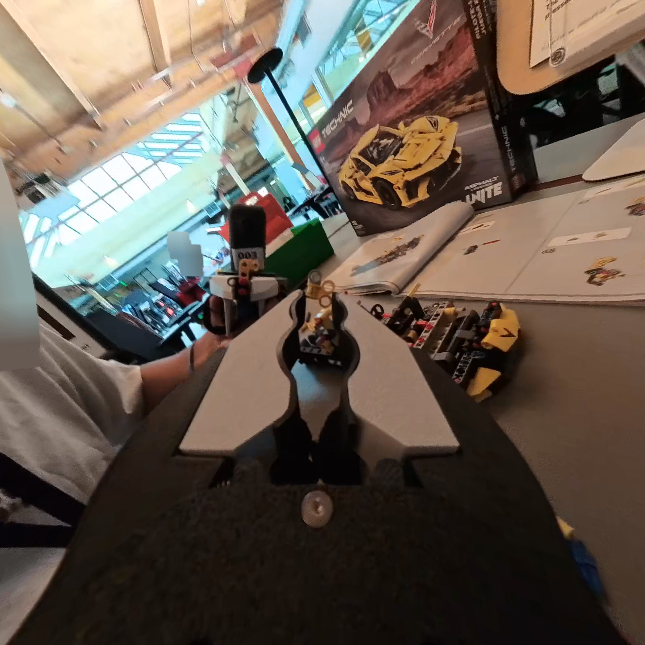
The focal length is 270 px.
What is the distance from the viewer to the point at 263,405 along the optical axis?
0.242 ft

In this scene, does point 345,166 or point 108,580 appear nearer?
point 108,580

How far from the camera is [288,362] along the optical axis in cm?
10.4

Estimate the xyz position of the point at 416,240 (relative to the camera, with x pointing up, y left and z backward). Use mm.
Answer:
(129, -147, -425)

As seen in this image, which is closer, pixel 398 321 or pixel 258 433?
pixel 258 433

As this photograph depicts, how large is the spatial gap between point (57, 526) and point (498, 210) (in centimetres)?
59.4

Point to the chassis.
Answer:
[454,331]

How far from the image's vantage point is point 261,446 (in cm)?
6.7

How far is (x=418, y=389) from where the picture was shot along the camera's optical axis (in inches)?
3.11

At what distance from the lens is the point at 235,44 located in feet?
14.108

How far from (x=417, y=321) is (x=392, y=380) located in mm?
182

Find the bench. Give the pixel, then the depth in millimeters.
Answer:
(558, 384), 166 millimeters

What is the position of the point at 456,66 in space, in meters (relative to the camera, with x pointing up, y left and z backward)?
(0.311, -0.162, -0.328)

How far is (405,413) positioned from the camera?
0.236 ft

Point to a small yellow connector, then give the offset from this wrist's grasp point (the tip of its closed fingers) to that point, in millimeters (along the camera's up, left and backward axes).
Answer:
(319, 288), offset (4, 1, 3)

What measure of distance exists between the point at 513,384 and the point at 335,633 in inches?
7.53

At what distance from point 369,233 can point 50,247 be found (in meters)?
6.209

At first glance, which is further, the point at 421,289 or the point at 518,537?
the point at 421,289

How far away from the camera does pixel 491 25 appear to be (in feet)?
1.014

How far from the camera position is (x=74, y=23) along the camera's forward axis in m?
2.820
